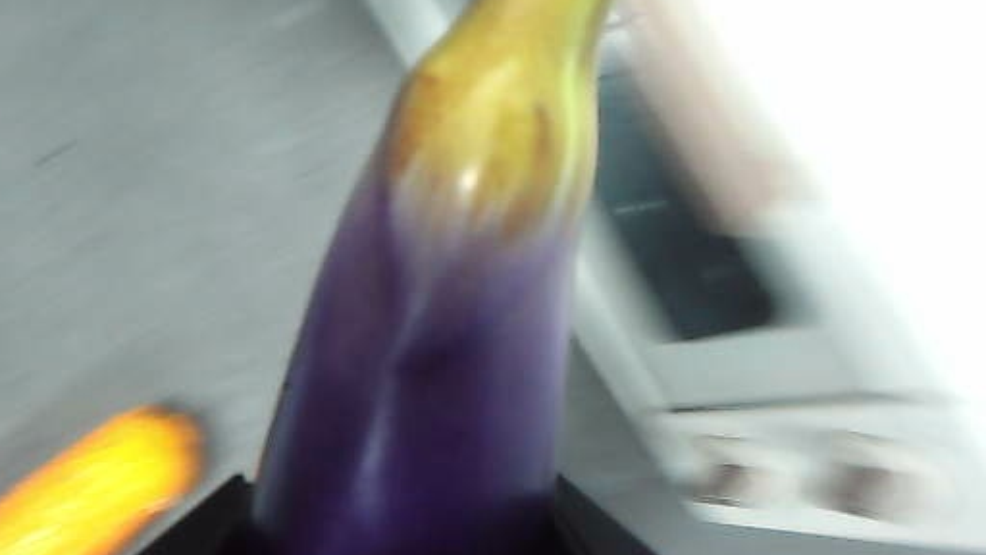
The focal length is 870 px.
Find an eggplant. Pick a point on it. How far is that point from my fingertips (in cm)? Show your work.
Where the fingertips would meet: at (391, 499), depth: about 12.3 cm
Eggplant: at (401, 494), depth: about 8.6 cm
Forward = object depth - fingertip depth = 8.6 - 12.3 = -3.7 cm
Right of the fingertips: about 0.1 cm
Down from the fingertips: about -1.0 cm
Total distance = sqrt(forward^2 + right^2 + down^2) = sqrt((-3.7)^2 + 0.1^2 + (-1.0)^2) = 3.8 cm
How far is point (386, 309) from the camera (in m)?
0.090
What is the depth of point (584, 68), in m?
0.108
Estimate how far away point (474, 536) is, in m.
0.088
